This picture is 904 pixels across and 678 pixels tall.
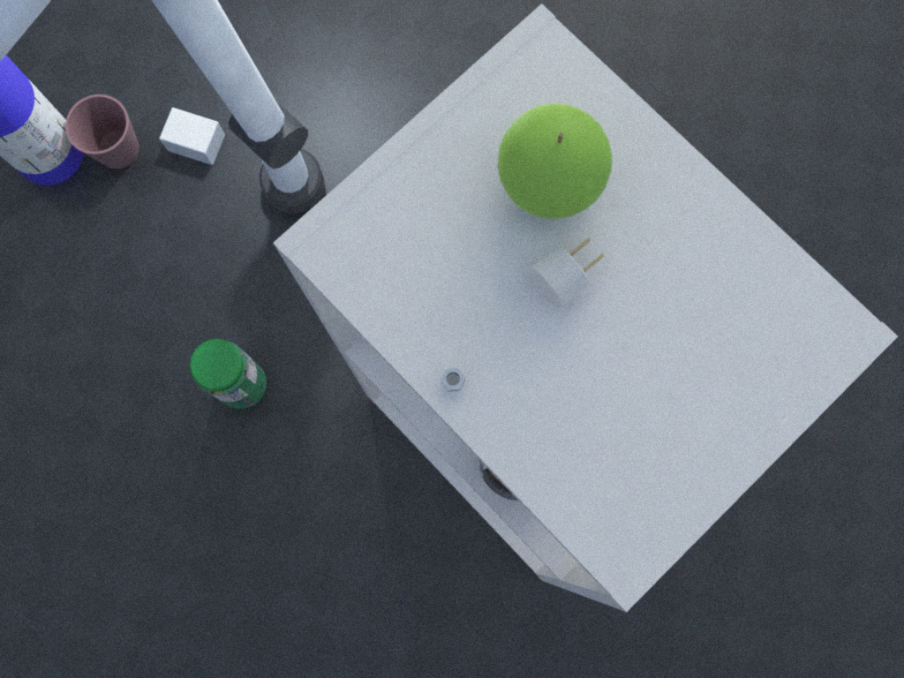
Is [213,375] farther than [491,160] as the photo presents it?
Yes

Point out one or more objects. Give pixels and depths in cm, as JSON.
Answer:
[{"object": "block", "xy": [192, 136], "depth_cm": 129.3}, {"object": "jar", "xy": [228, 373], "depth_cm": 113.0}]

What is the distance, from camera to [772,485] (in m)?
1.239

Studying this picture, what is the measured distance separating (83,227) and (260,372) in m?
0.314

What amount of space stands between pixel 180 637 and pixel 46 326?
1.382 feet

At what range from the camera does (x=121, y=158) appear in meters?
1.295

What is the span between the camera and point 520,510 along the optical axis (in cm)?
91.3

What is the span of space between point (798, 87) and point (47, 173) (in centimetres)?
97.1

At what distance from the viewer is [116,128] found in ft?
4.372

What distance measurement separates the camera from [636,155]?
64.6 cm

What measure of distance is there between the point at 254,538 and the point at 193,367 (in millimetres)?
236

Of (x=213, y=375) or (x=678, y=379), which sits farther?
(x=213, y=375)

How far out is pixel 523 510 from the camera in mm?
913

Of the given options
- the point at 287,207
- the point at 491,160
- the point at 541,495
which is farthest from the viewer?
the point at 287,207

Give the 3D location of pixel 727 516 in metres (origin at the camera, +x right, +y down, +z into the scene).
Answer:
(0.331, 0.213, 1.232)

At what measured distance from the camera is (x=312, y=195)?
50.63 inches

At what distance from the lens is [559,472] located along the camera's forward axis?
0.606 meters

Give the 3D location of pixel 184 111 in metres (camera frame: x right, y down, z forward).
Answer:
(-0.338, -0.288, 1.301)
